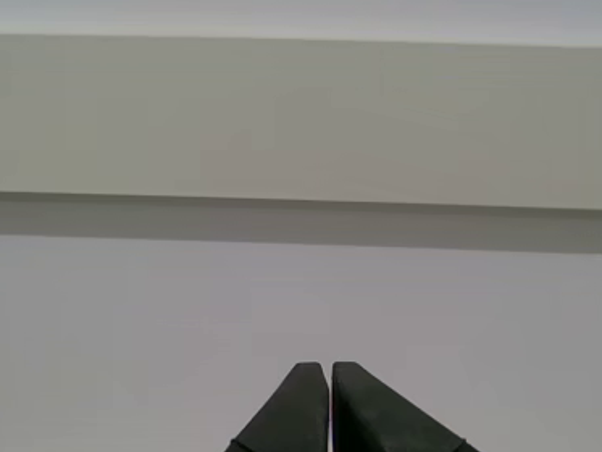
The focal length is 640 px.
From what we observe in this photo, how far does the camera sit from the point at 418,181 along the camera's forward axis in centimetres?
49.2

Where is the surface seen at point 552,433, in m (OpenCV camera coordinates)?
(0.235, 0.194, 0.591)

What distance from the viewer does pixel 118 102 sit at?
465 mm

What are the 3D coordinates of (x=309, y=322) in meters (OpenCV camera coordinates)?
(0.006, 0.085, 0.556)

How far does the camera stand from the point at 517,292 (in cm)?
55.9

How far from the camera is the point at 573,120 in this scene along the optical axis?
48.8 cm

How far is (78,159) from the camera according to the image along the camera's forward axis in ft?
1.555

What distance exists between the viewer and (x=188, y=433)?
574 mm

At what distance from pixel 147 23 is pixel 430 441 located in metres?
0.473

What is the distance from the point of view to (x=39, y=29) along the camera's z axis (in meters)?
0.487

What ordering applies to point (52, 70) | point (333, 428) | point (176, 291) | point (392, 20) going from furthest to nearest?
point (176, 291) > point (392, 20) > point (52, 70) > point (333, 428)

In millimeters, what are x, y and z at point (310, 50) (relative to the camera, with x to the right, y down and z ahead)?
(6, -123, 463)

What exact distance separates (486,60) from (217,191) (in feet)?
0.708

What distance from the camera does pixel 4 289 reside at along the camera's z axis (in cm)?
53.4

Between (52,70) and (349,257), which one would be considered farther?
(349,257)

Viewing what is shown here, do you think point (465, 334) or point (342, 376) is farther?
point (465, 334)

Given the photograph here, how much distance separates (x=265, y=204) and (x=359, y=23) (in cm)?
15.6

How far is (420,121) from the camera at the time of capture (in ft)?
1.575

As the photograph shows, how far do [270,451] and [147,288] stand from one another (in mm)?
490

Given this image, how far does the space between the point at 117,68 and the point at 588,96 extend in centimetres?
34.2

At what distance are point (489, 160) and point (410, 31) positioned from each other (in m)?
0.115

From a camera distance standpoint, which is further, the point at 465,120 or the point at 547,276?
the point at 547,276

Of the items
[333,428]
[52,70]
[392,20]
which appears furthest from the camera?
[392,20]
